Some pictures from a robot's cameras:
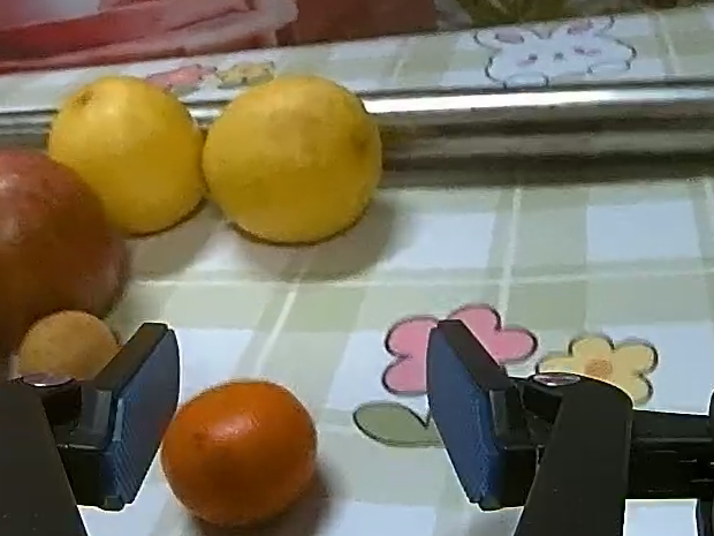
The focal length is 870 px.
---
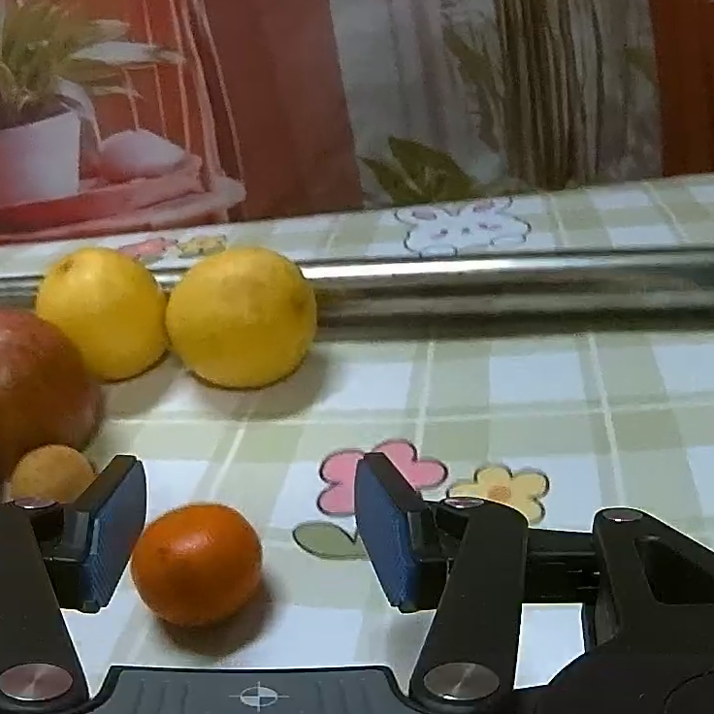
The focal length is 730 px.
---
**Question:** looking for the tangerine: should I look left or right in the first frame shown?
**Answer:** left

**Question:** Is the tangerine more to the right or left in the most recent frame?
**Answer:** left

